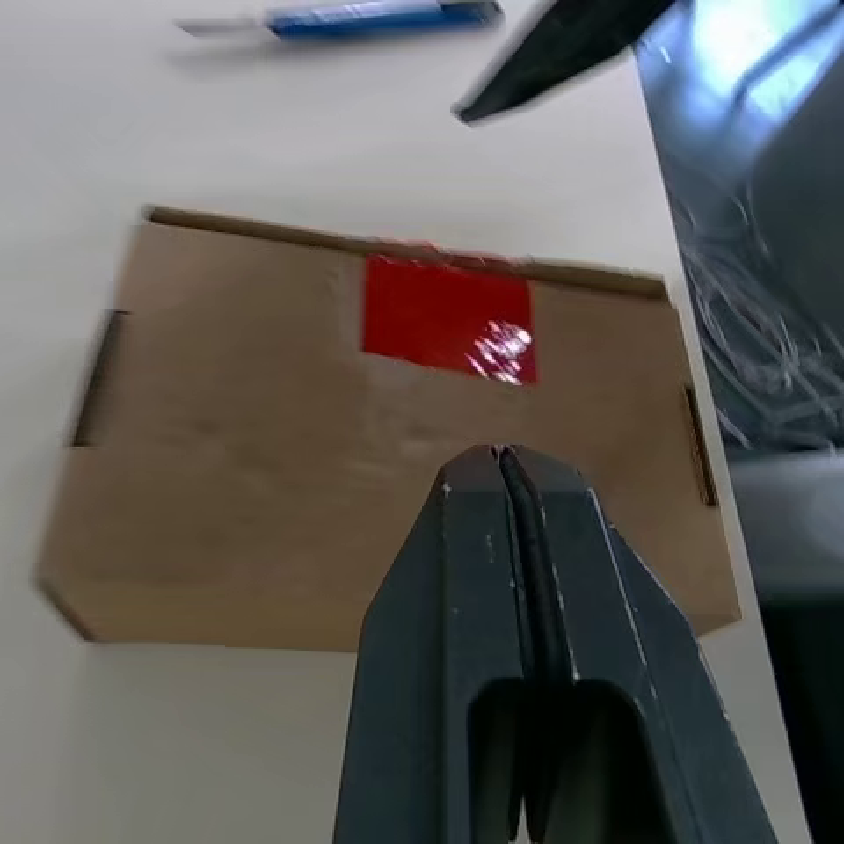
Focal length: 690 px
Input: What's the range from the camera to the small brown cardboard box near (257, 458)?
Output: The z-distance from the camera to the small brown cardboard box near (257, 458) is 134 millimetres.
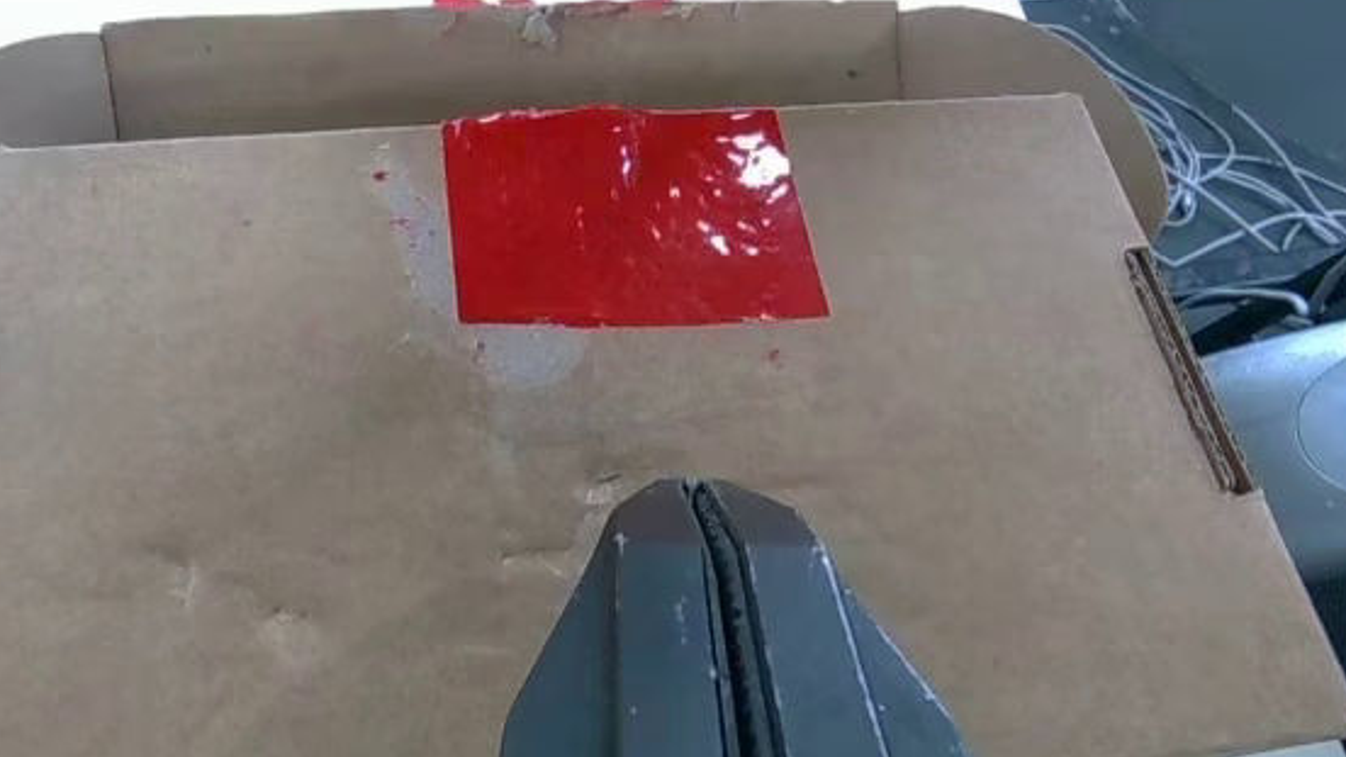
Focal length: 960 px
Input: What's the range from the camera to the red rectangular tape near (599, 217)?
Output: The z-distance from the camera to the red rectangular tape near (599, 217) is 111 millimetres.
